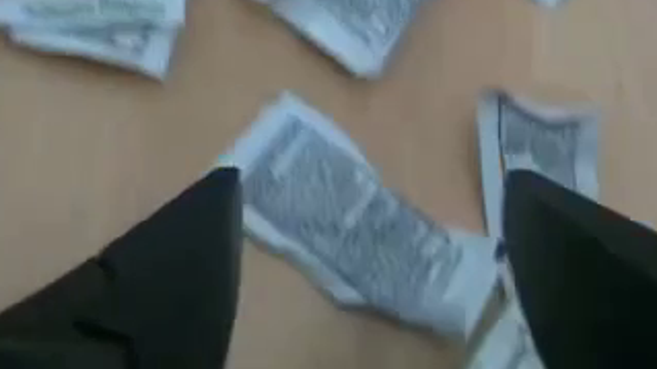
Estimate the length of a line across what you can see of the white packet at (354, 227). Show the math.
Actual span ≈ 6.3 cm
Edge pixels: (237, 140), (477, 318)
Span in pixels = √((477 − 237)² + (318 − 140)²) = 299 px
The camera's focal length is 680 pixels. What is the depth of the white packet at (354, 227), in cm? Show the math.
Depth = focal length × actual span ÷ span in pixels = 680 × 6.3 ÷ 299 = 14.3 cm
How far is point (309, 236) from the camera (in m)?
0.140
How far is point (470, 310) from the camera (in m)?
0.142
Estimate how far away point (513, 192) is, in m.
0.099
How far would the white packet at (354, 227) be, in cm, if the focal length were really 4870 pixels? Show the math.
Depth = focal length × actual span ÷ span in pixels = 4870 × 6.3 ÷ 299 = 102.6 cm
